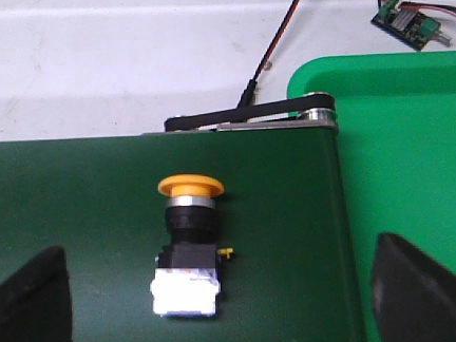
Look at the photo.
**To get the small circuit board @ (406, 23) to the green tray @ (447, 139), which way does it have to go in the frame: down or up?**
down

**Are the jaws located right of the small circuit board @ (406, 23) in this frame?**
nope

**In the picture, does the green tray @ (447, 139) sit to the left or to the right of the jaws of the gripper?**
right

